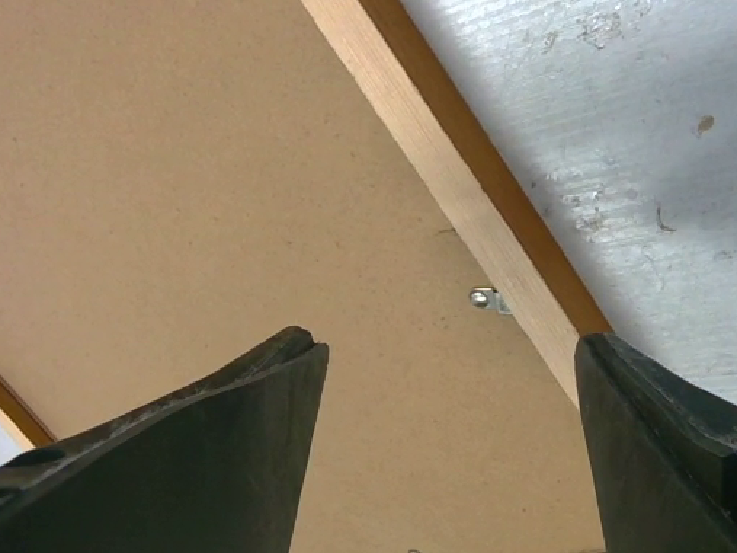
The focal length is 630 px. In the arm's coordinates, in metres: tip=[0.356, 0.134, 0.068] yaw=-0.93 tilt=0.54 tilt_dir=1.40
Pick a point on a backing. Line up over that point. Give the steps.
Backing: pixel (140, 130)
Where the gripper would land: (502, 261)
Offset right in the image ~ -0.141 m
Offset up in the image ~ 0.019 m
Image right, in the arm's axes = (cos(yaw), sin(yaw)) = (cos(-0.93), sin(-0.93)) = (0.598, -0.802)
Image up, in the arm's axes = (-sin(yaw), cos(yaw)) = (0.802, 0.598)
Move = offset right * image right + offset up * image up = -0.141 * (0.598, -0.802) + 0.019 * (0.802, 0.598) = (-0.069, 0.124) m
Goal = tip + move = (0.356, 0.134) + (-0.069, 0.124) = (0.287, 0.258) m
Length of the move = sqrt((-0.069)**2 + 0.124**2) = 0.142 m
Lined up to begin with (within 0.02 m)? 0.142 >= 0.02, so no
